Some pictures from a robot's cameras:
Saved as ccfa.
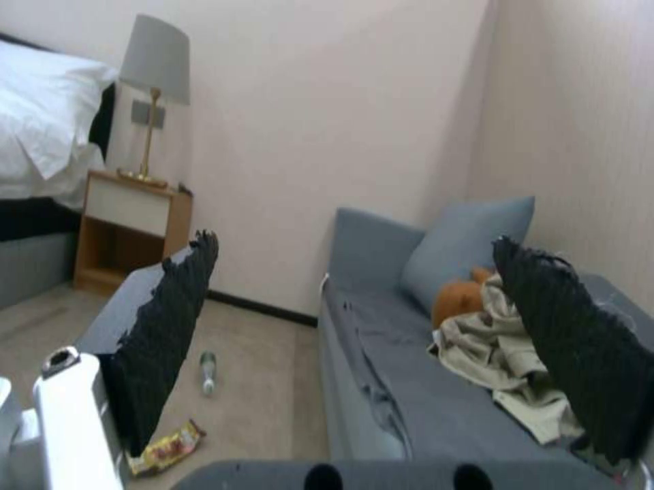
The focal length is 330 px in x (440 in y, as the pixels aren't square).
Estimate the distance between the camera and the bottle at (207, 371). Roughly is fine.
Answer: The bottle at (207, 371) sits about 4 feet away.
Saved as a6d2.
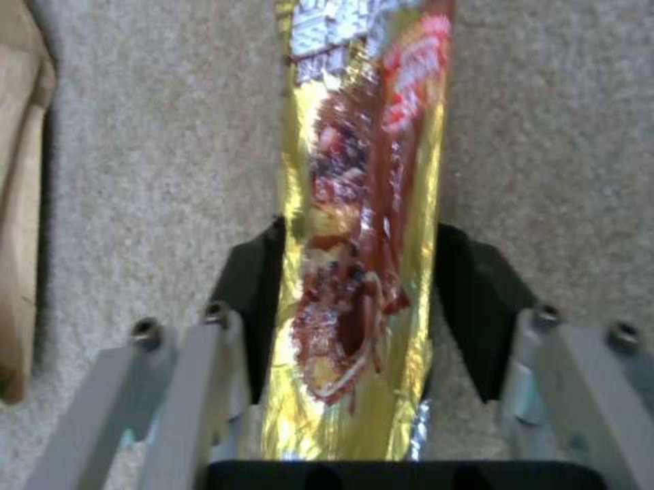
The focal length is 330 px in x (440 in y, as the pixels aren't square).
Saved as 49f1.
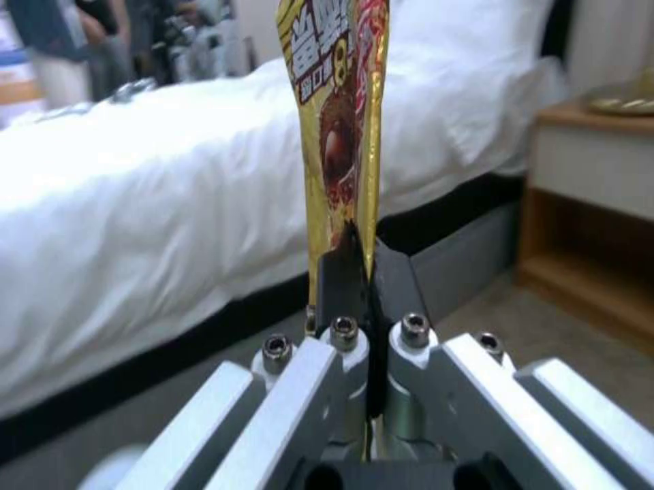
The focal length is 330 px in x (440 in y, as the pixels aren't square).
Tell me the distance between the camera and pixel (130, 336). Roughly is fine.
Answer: Pixel (130, 336) sits about 2 feet away.
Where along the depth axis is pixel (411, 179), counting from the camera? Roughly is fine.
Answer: 3 feet from the camera.
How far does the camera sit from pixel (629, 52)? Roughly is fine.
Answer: Maybe 3 feet.
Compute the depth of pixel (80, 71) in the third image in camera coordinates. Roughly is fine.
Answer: Around 5 feet.
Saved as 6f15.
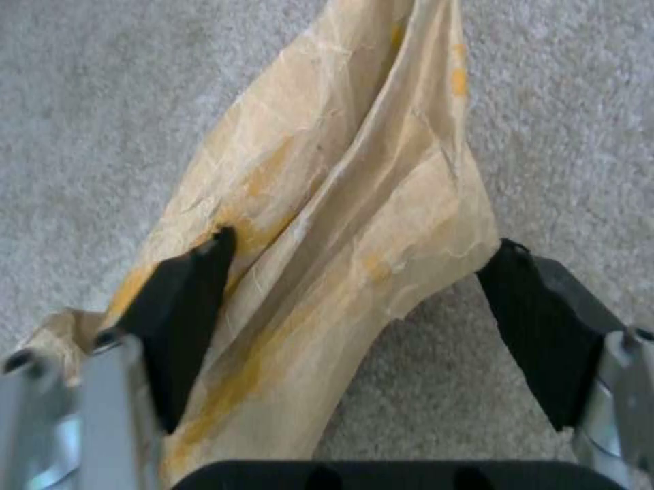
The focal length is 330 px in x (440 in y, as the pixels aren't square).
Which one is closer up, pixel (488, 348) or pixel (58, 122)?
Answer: Pixel (488, 348) is closer to the camera.
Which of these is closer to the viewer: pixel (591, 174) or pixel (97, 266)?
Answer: Pixel (591, 174), by the look of it.
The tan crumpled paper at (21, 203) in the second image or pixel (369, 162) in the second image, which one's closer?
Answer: The nearer one is pixel (369, 162) in the second image.
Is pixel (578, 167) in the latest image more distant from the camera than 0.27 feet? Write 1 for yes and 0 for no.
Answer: 1
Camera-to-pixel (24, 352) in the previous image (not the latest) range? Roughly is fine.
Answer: Estimated at 2 feet.
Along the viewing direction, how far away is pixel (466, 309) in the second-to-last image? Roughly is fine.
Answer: It's 4 feet away.
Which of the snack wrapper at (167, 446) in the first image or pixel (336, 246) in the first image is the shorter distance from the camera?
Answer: Looks like the snack wrapper at (167, 446) in the first image.
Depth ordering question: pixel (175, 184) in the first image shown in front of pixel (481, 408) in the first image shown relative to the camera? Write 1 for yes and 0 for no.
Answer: 0
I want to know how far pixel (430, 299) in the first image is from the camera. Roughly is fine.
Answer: About 5 feet.
